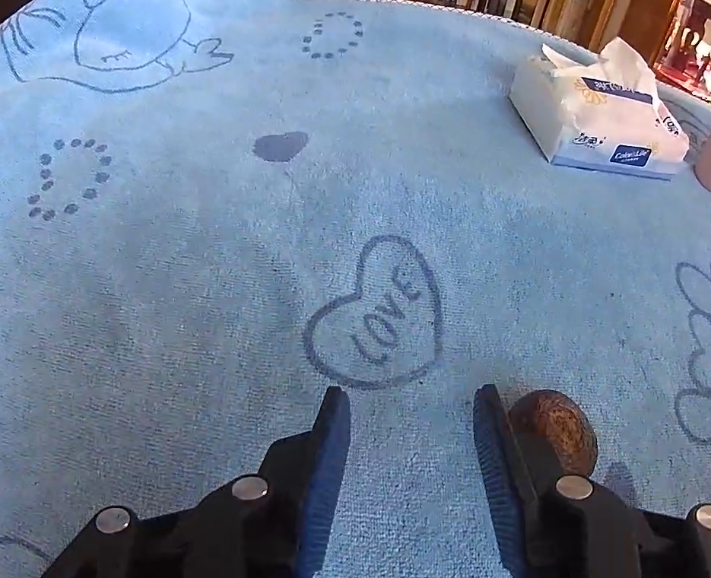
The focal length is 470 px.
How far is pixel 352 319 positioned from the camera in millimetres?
197

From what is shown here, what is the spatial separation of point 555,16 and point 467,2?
27.3cm

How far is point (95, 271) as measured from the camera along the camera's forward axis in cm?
19.2

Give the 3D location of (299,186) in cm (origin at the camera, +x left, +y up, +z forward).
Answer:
(3.0, 5.3, 24.1)

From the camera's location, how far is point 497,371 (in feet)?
0.61

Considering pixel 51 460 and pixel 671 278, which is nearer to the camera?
pixel 51 460

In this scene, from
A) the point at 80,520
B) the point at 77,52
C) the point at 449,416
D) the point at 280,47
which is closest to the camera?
the point at 80,520

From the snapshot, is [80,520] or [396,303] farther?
[396,303]

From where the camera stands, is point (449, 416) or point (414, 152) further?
point (414, 152)

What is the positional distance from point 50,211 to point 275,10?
287 mm

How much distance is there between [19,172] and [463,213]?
25.0cm

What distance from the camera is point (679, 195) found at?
29.8 centimetres

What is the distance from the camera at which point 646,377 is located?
0.19m

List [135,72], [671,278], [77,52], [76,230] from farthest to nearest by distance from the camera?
1. [135,72]
2. [77,52]
3. [671,278]
4. [76,230]

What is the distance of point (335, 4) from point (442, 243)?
0.30 meters

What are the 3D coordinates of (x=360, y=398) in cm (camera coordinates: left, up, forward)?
(-0.1, -4.1, 17.4)

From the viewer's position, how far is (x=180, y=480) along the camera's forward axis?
145 mm

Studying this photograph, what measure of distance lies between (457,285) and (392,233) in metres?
0.04

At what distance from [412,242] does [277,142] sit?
104 millimetres

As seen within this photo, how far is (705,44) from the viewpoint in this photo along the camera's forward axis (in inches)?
80.23

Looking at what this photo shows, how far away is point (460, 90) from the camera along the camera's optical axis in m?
0.34

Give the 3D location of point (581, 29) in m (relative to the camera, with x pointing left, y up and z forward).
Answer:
(-0.569, 0.681, 0.977)

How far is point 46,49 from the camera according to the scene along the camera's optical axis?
0.780ft
